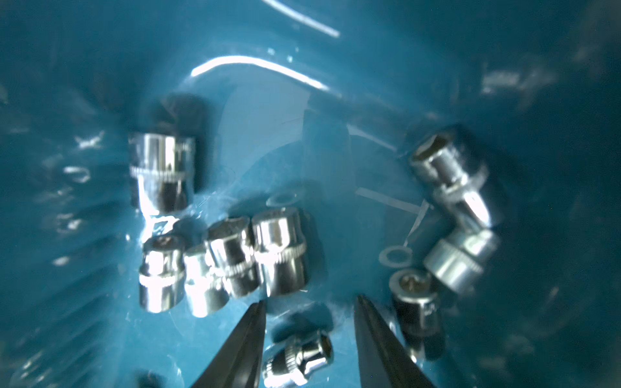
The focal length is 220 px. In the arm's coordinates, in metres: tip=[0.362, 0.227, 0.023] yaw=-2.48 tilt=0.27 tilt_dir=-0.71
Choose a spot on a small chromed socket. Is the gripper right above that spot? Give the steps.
Small chromed socket: at (299, 356)
Where the gripper would land: (308, 308)
Error right in the image: about -0.003 m
Error up in the image: about -0.012 m
Image right, in the arm's axes = (cos(yaw), sin(yaw)) = (cos(-2.48), sin(-2.48)) = (-0.789, -0.614)
Image up, in the arm's axes = (-sin(yaw), cos(yaw)) = (0.614, -0.789)
Move = error right * image right + error up * image up = -0.003 * (-0.789, -0.614) + (-0.012) * (0.614, -0.789) = (-0.005, 0.011) m
New position = tip + move = (0.362, 0.227) + (-0.005, 0.011) = (0.357, 0.238) m
Distance to move = sqrt((-0.005)^2 + 0.011^2) = 0.012 m
Lined up (within 0.02 m)? 0.012 < 0.02, so yes
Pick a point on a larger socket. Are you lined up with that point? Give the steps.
Larger socket: at (160, 172)
Where the gripper would land: (308, 308)
Error right in the image: about -0.047 m
Error up in the image: about 0.060 m
Image right, in the arm's axes = (cos(yaw), sin(yaw)) = (cos(-2.48), sin(-2.48)) = (-0.789, -0.614)
Image up, in the arm's axes = (-sin(yaw), cos(yaw)) = (0.614, -0.789)
Move = error right * image right + error up * image up = -0.047 * (-0.789, -0.614) + 0.060 * (0.614, -0.789) = (0.074, -0.018) m
New position = tip + move = (0.362, 0.227) + (0.074, -0.018) = (0.436, 0.209) m
Distance to move = sqrt(0.074^2 + (-0.018)^2) = 0.076 m
Lined up (within 0.02 m)? 0.076 >= 0.02, so no
